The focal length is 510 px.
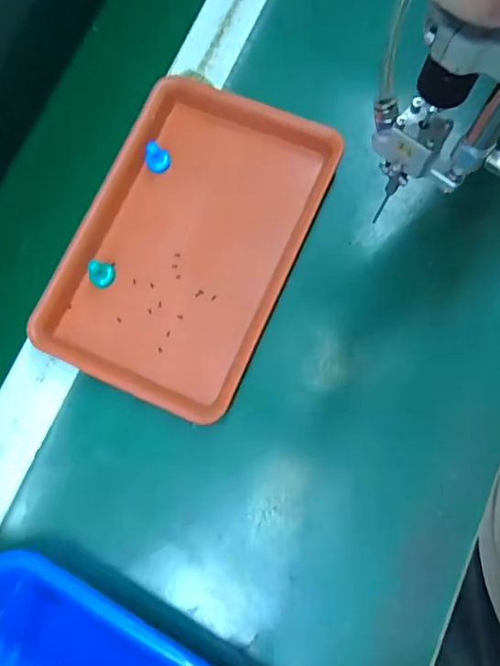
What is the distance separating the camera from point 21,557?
13.27 inches

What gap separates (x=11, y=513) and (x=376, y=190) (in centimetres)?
36.1

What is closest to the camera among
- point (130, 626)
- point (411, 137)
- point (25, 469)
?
point (411, 137)

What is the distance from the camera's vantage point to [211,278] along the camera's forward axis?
395 mm

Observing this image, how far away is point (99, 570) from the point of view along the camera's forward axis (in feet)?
1.175

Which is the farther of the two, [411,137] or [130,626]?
[130,626]

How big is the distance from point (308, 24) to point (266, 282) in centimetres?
24.5

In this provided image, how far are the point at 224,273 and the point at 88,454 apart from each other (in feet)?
0.556

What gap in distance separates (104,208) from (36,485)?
0.214m

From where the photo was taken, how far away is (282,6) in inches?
17.70

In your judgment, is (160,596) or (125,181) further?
(125,181)

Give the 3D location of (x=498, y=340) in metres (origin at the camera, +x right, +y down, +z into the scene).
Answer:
(0.183, 0.006, 0.379)

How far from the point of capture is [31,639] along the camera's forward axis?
0.363 metres

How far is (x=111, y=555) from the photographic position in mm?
361

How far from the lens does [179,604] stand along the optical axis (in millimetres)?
351

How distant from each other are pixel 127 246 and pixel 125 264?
0.015 m

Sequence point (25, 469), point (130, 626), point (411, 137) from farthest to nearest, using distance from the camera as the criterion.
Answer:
1. point (25, 469)
2. point (130, 626)
3. point (411, 137)

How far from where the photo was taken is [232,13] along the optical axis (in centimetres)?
44.2

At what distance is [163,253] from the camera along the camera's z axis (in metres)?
0.401

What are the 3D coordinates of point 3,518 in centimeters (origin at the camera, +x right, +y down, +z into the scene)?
(-17.4, 13.1, 36.3)

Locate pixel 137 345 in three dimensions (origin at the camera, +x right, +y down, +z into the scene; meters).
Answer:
(-0.085, 0.009, 0.387)

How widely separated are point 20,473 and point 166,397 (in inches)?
4.81

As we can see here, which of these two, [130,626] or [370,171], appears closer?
[130,626]
